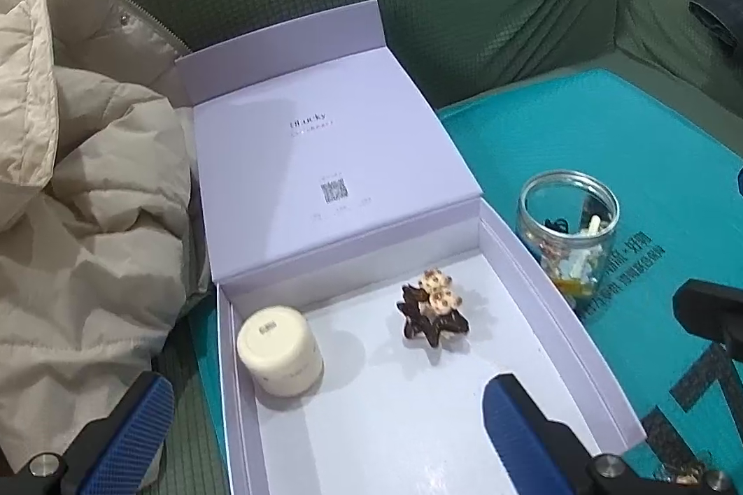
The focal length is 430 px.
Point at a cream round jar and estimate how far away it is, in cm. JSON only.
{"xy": [278, 349], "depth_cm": 27.5}
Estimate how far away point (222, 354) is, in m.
0.277
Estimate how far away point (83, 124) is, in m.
0.319
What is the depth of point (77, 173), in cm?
30.3
